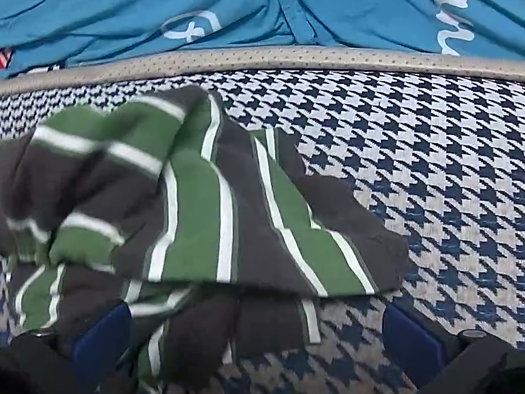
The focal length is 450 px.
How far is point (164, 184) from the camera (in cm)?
21.4
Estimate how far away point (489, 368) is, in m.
0.072
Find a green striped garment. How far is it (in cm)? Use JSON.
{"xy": [185, 216], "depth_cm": 20.3}
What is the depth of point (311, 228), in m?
0.249
